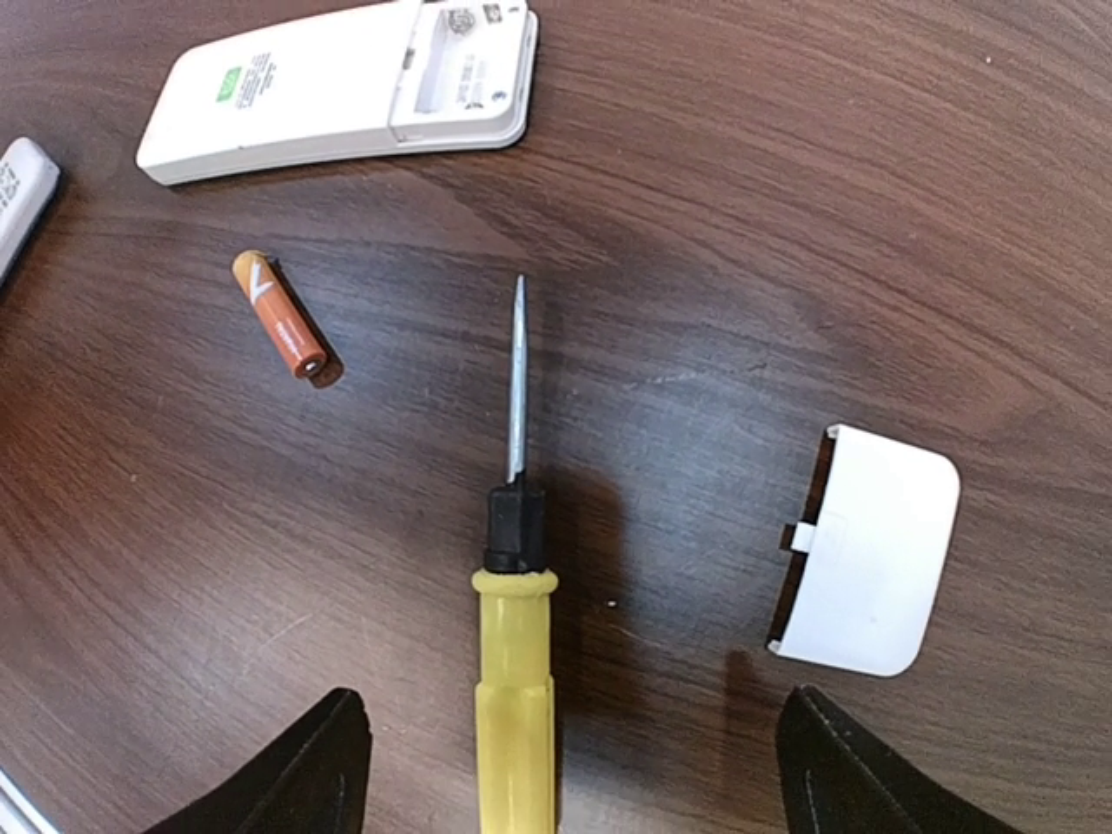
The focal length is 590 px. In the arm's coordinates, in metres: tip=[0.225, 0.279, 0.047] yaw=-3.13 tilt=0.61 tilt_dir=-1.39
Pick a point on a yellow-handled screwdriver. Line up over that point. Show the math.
Yellow-handled screwdriver: pixel (515, 662)
Spot straight below the gripper: (593, 673)
Gap right in the image ≈ -0.015 m
Gap up in the image ≈ 0.006 m
Image right, in the arm's axes = (cos(yaw), sin(yaw)) = (cos(-3.13), sin(-3.13)) = (-1.000, -0.012)
Image up, in the arm's axes = (-sin(yaw), cos(yaw)) = (0.012, -1.000)
Move = gap right × image right + gap up × image up = -0.015 × (-1.000, -0.012) + 0.006 × (0.012, -1.000) = (0.015, -0.006) m
New position = tip + move = (0.225, 0.279) + (0.015, -0.006) = (0.240, 0.273) m
Distance to move = √(0.015² + (-0.006)²) = 0.016 m
Already lined up (within 0.02 m)? 0.016 < 0.02, so yes
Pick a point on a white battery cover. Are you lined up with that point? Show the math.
White battery cover: pixel (869, 553)
Spot straight below the gripper: (593, 673)
Gap right in the image ≈ 0.064 m
Gap up in the image ≈ 0.026 m
Image right, in the arm's axes = (cos(yaw), sin(yaw)) = (cos(-3.13), sin(-3.13)) = (-1.000, -0.012)
Image up, in the arm's axes = (-sin(yaw), cos(yaw)) = (0.012, -1.000)
Move = gap right × image right + gap up × image up = 0.064 × (-1.000, -0.012) + 0.026 × (0.012, -1.000) = (-0.064, -0.027) m
New position = tip + move = (0.225, 0.279) + (-0.064, -0.027) = (0.161, 0.252) m
Distance to move = √((-0.064)² + (-0.027)²) = 0.069 m
Lined up (within 0.02 m)? 0.069 ≥ 0.02, so no
